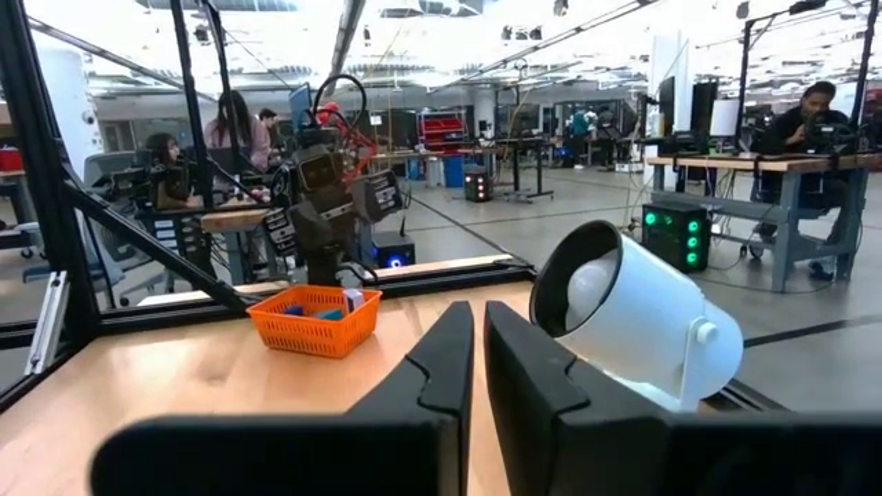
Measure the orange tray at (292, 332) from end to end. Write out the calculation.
Actual span ≈ 16.4 cm
Edges: (251, 316), (376, 325)
Span in pixels = √((376 - 251)² + (325 - 316)²) = 125 px
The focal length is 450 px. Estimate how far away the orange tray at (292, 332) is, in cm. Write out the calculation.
Depth = focal length × actual span / span in pixels = 450 × 16.4 / 125 = 59.0 cm
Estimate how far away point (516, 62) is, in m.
5.670
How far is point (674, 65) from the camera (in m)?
4.268
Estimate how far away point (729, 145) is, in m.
3.335
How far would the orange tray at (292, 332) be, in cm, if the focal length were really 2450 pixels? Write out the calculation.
Depth = focal length × actual span / span in pixels = 2450 × 16.4 / 125 = 321.4 cm
